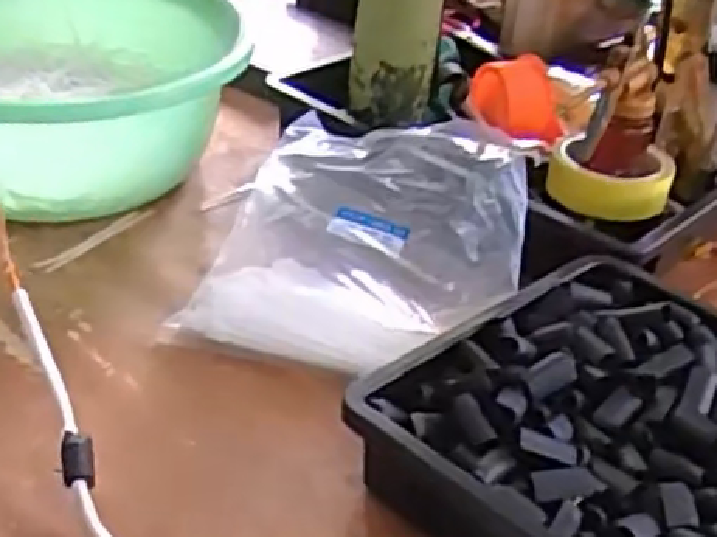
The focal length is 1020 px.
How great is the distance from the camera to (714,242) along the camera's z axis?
83.9 centimetres

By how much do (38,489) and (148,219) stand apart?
28.1 centimetres

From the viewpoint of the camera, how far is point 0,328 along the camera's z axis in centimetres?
65.7

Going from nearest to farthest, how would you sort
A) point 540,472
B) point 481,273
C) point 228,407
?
point 540,472 < point 228,407 < point 481,273

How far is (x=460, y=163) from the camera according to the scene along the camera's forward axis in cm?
74.8

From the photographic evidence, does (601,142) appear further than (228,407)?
Yes

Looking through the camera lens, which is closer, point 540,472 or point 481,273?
point 540,472

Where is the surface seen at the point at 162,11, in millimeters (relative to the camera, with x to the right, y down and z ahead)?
(-168, -219, 885)

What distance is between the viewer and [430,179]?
72.6 centimetres

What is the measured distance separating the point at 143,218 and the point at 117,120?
0.372 ft

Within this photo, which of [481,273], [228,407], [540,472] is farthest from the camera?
[481,273]

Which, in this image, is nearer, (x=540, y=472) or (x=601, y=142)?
(x=540, y=472)

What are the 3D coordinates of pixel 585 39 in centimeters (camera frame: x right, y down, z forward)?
(26.1, -26.1, 117.0)

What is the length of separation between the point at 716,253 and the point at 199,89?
0.43m

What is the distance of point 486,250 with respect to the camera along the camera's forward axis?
713 mm

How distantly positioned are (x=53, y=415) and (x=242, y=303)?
139mm

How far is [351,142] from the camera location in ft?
2.57

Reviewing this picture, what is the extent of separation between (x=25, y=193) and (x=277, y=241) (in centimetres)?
18.3

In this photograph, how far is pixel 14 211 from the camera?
0.74m

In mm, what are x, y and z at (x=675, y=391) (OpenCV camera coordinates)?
(178, 70, 564)

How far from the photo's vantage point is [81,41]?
905mm

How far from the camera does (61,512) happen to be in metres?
0.53
